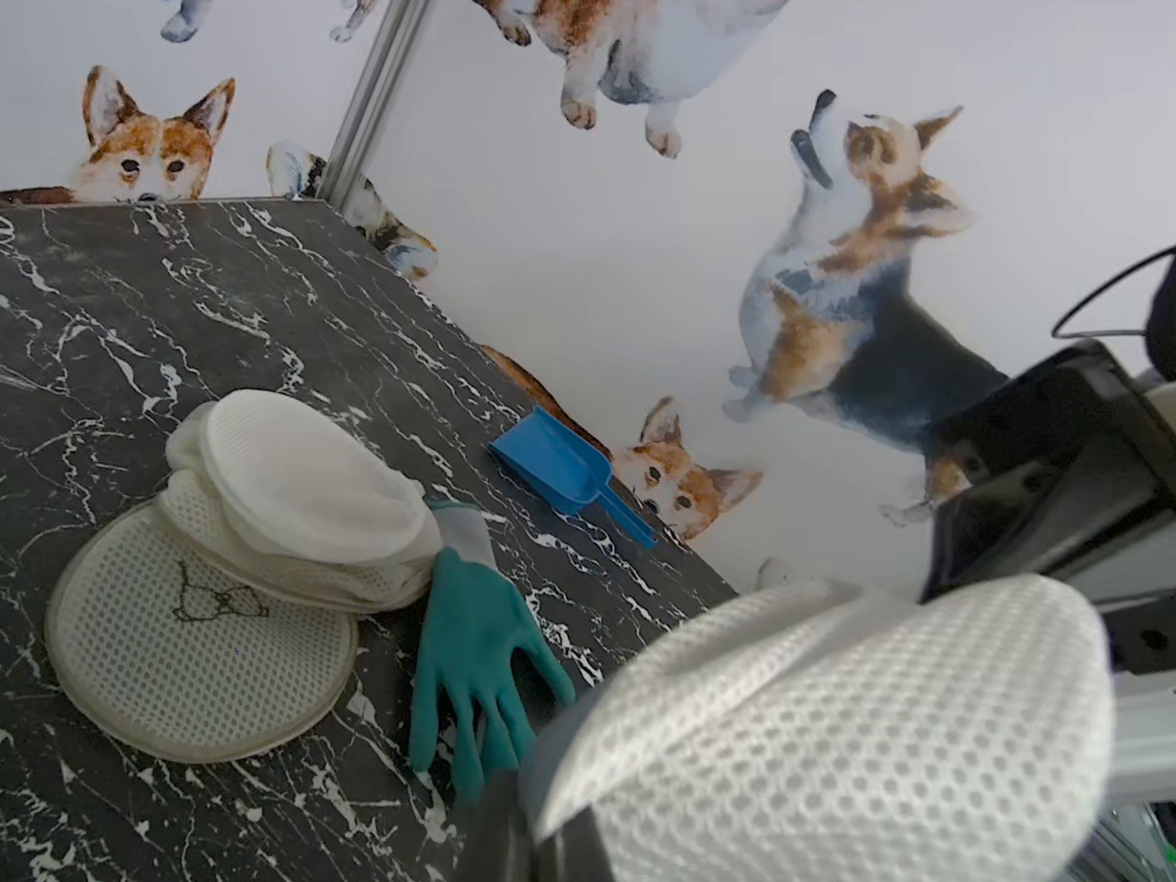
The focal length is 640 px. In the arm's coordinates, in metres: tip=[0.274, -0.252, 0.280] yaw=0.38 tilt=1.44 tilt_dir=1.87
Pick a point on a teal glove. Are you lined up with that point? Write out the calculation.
Teal glove: pixel (477, 619)
Going straight down, the gripper lands at: (537, 803)
Offset right in the image ≈ 0.108 m, after correcting for the viewing angle (in raw pixels, the point is left of the landing spot)
Offset up in the image ≈ 0.264 m
Image right, in the arm's axes = (cos(yaw), sin(yaw)) = (cos(0.38), sin(0.38)) = (0.929, 0.371)
Image up, in the arm's axes = (-sin(yaw), cos(yaw)) = (-0.371, 0.929)
Move = offset right × image right + offset up × image up = 0.108 × (0.929, 0.371) + 0.264 × (-0.371, 0.929) = (0.002, 0.285) m
New position = tip + move = (0.274, -0.252) + (0.002, 0.285) = (0.276, 0.033) m
Length of the move = √(0.002² + 0.285²) = 0.285 m
Lined up (within 0.02 m)? 0.285 ≥ 0.02, so no
